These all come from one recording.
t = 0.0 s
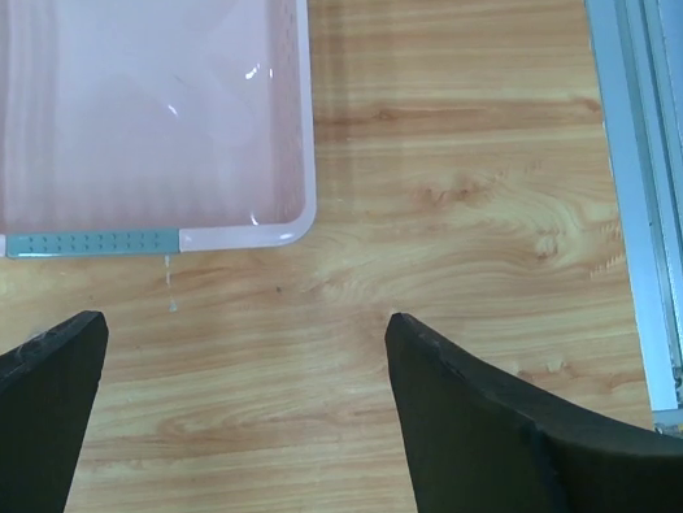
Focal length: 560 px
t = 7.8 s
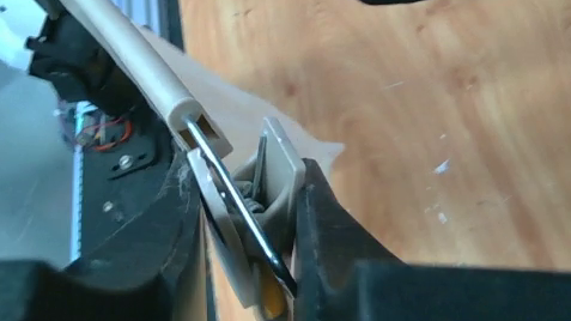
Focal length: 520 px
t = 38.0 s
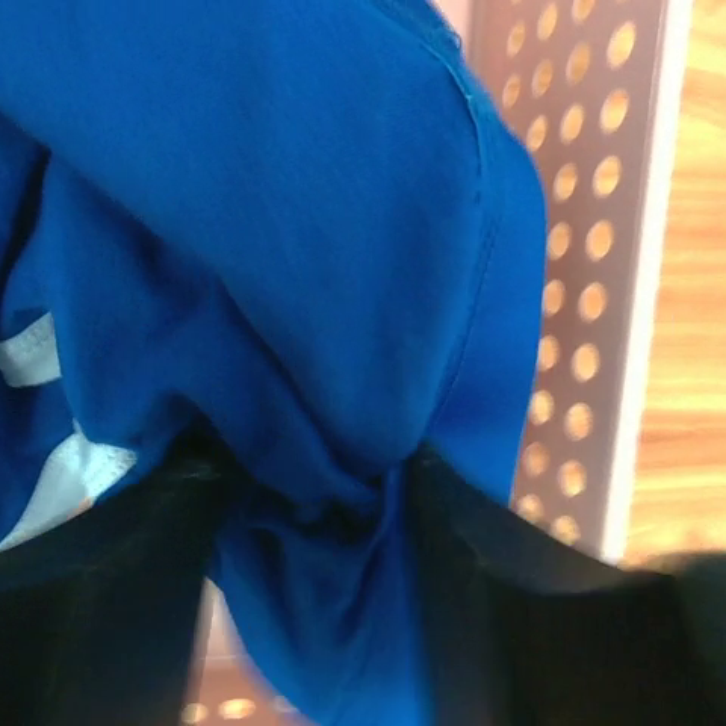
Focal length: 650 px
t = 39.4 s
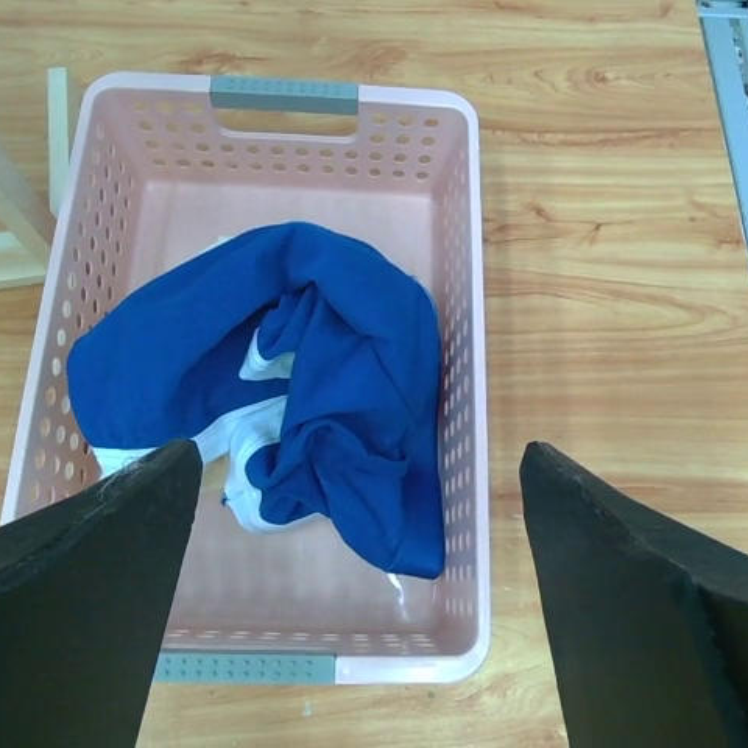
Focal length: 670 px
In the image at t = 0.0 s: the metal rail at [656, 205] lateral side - Right
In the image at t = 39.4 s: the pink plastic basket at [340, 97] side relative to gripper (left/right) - Left
